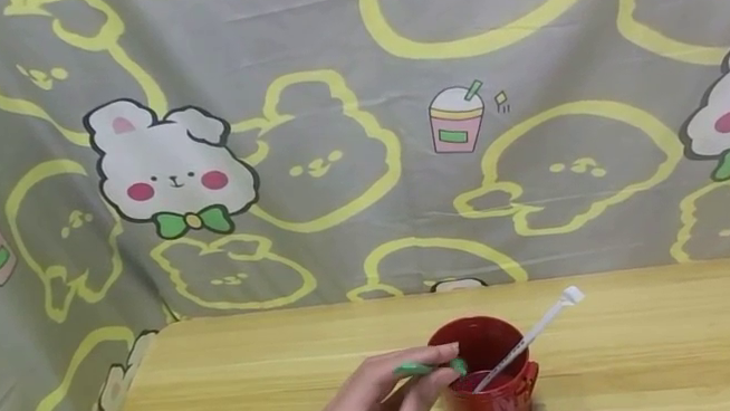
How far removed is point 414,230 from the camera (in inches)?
24.64

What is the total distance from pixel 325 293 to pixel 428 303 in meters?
0.14

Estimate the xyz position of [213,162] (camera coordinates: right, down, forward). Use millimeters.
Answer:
(-160, -49, 573)

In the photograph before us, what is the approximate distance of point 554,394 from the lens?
0.52 meters

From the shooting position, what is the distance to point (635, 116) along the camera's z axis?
506 mm

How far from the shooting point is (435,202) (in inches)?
23.36

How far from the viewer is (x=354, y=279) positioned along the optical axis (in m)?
0.68

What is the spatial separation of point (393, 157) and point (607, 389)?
1.149 feet

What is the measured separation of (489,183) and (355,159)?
0.15 meters

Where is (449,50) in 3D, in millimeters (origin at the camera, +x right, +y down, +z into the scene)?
(77, -154, 491)

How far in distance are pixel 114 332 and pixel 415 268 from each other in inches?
15.20

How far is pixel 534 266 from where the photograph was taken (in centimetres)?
64.5

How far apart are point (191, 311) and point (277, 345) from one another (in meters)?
0.17

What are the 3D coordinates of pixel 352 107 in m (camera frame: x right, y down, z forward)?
(-0.012, -0.106, 0.539)

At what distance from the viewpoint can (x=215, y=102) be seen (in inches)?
20.44

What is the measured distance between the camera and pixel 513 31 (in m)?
0.47

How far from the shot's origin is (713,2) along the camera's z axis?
446 mm

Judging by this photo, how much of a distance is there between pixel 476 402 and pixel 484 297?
20.0cm
